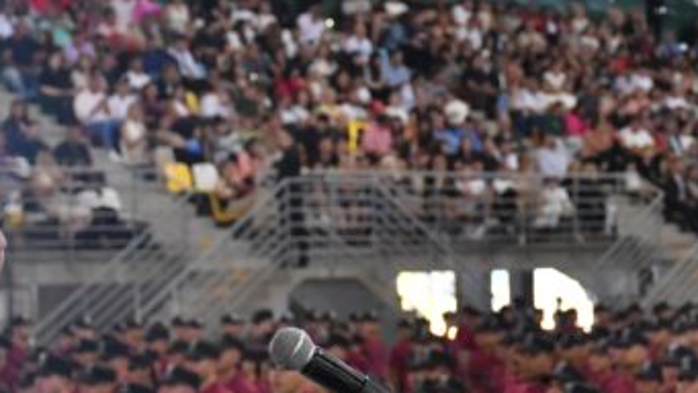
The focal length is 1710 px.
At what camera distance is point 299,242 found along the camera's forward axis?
738 inches

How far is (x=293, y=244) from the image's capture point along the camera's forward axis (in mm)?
18652

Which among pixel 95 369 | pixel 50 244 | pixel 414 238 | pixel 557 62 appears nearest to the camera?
pixel 95 369

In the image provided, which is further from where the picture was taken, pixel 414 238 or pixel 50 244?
pixel 414 238

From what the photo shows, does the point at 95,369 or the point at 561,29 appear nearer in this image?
the point at 95,369

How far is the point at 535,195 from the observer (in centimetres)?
2121

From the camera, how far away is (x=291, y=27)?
24.4 meters

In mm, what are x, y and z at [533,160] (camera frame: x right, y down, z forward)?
(2458, -484, 22840)

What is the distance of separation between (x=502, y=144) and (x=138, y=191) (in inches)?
253

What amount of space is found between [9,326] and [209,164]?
445 centimetres

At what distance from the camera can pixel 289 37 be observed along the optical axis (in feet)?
76.6

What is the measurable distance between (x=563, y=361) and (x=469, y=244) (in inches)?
263

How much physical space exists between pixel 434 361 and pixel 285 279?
6135 mm

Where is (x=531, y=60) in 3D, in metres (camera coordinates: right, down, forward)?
(2.77, -2.07, 26.06)

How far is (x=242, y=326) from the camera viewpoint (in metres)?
15.3

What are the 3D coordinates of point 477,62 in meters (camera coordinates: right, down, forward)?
(1.85, -1.93, 24.70)

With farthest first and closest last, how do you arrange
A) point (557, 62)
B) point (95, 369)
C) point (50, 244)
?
1. point (557, 62)
2. point (50, 244)
3. point (95, 369)

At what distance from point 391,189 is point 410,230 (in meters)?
0.52

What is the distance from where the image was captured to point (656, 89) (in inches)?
1063

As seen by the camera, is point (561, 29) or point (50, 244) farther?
point (561, 29)

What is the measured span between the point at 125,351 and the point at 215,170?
6.62 meters

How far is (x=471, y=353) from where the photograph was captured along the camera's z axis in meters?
16.2

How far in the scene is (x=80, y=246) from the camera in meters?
17.2
